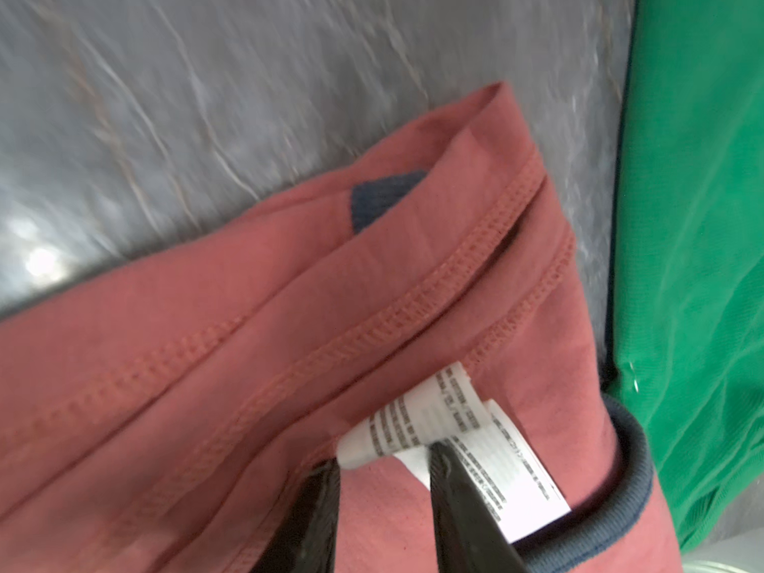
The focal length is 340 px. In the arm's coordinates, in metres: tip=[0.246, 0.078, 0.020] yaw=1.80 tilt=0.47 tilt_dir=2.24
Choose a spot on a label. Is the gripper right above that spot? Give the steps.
Label: pixel (451, 429)
Going straight down, the gripper lands at: (375, 459)
Offset right in the picture ~ 0.012 m
Offset up in the picture ~ 0.020 m
Picture right, in the arm's axes = (cos(yaw), sin(yaw)) = (cos(1.80), sin(1.80)) = (-0.227, 0.974)
Picture up, in the arm's axes = (-sin(yaw), cos(yaw)) = (-0.974, -0.227)
Move = offset right * picture right + offset up * picture up = 0.012 * (-0.227, 0.974) + 0.020 * (-0.974, -0.227) = (-0.022, 0.007) m
New position = tip + move = (0.246, 0.078) + (-0.022, 0.007) = (0.224, 0.085) m
Length of the move = sqrt((-0.022)**2 + 0.007**2) = 0.023 m
Lined up (within 0.02 m)? 0.023 >= 0.02, so no
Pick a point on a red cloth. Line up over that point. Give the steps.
Red cloth: pixel (164, 358)
Going straight down, the gripper lands at: (375, 459)
Offset right in the picture ~ -0.048 m
Offset up in the picture ~ 0.042 m
Picture right, in the arm's axes = (cos(yaw), sin(yaw)) = (cos(1.80), sin(1.80)) = (-0.227, 0.974)
Picture up, in the arm's axes = (-sin(yaw), cos(yaw)) = (-0.974, -0.227)
Move = offset right * picture right + offset up * picture up = -0.048 * (-0.227, 0.974) + 0.042 * (-0.974, -0.227) = (-0.030, -0.056) m
New position = tip + move = (0.246, 0.078) + (-0.030, -0.056) = (0.216, 0.022) m
Length of the move = sqrt((-0.030)**2 + (-0.056)**2) = 0.064 m
Already lined up (within 0.02 m)? 0.064 >= 0.02, so no
